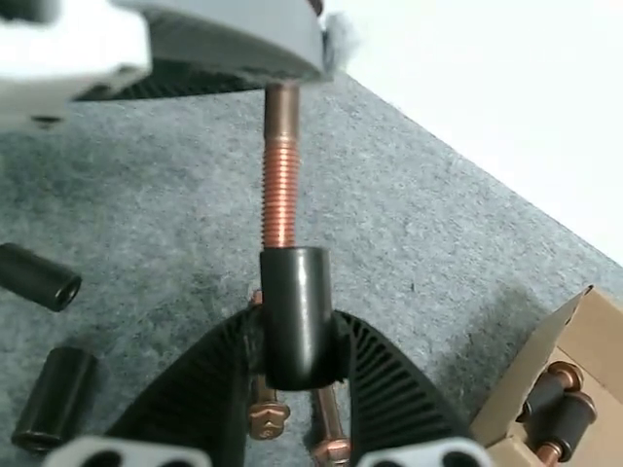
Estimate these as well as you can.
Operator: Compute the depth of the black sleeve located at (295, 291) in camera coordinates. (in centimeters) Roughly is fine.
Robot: roughly 12 centimeters
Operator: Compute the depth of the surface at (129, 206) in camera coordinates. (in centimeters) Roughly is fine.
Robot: roughly 25 centimeters
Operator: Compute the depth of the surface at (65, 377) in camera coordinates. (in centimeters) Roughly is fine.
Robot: roughly 16 centimeters
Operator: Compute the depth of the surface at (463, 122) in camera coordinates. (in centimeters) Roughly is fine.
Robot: roughly 44 centimeters
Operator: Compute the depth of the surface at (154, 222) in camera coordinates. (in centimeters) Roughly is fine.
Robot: roughly 24 centimeters
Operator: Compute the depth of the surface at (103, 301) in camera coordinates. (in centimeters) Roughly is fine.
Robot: roughly 20 centimeters
